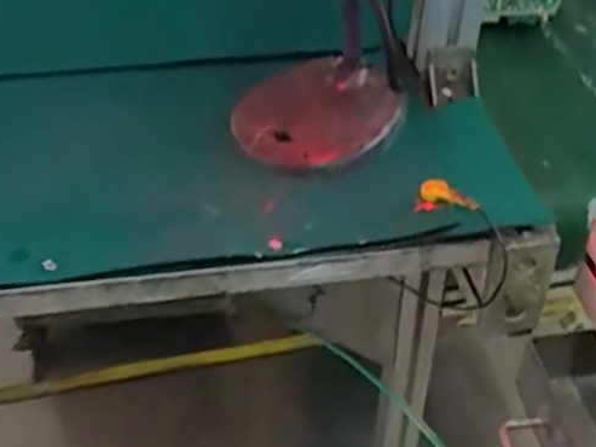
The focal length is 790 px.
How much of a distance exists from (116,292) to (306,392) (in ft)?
3.194

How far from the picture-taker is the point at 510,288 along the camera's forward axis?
488mm

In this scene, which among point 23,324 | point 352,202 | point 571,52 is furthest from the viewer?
point 23,324

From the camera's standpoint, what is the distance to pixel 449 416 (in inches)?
51.33

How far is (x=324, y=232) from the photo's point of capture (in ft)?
1.595

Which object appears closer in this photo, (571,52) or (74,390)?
(571,52)

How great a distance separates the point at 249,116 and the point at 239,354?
86.1 cm

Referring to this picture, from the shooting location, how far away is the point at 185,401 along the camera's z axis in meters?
1.364

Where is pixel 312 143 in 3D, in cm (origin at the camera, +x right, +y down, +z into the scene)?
(0.9, -5.2, 51.4)

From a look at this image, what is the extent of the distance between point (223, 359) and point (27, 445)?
1.154 feet

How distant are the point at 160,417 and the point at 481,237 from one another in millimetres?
1014

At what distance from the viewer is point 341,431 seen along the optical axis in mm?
1388

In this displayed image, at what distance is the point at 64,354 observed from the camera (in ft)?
4.271

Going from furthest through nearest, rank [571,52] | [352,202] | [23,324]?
[23,324]
[571,52]
[352,202]

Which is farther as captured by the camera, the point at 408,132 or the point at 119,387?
the point at 119,387

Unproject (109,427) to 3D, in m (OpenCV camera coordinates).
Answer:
(-0.318, 0.344, 1.349)

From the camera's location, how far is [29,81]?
0.593 meters

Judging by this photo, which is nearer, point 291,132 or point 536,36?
point 291,132

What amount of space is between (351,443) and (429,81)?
94.2 cm

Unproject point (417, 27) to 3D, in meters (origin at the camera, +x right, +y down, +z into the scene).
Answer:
(0.088, -0.144, 0.578)

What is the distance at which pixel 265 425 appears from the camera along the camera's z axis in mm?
1391

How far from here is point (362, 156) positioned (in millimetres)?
515

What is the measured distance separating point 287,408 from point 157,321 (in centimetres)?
27.9
